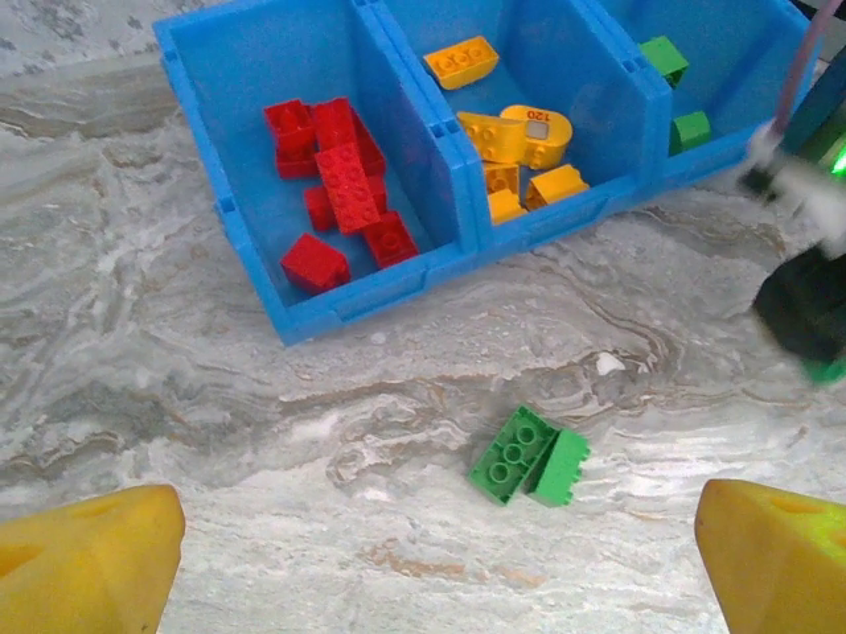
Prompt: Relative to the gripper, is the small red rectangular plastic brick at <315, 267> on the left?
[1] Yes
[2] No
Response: [1] Yes

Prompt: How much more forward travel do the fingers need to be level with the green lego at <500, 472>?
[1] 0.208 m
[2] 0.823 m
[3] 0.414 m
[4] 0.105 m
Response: [1] 0.208 m

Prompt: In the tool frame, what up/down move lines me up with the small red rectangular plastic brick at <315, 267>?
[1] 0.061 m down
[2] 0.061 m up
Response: [1] 0.061 m down

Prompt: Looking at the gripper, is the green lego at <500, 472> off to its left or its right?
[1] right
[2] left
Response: [1] right

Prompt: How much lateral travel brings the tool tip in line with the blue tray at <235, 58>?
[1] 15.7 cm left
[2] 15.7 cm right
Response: [1] 15.7 cm left

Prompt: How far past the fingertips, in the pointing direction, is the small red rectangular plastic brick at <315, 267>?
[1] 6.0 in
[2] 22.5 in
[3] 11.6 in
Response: [3] 11.6 in

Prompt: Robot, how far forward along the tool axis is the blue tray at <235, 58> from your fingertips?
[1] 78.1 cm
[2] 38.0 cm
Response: [2] 38.0 cm

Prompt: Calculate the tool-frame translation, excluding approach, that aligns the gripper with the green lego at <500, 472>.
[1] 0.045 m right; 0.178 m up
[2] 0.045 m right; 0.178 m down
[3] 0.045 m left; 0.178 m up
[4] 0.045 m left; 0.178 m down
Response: [2] 0.045 m right; 0.178 m down

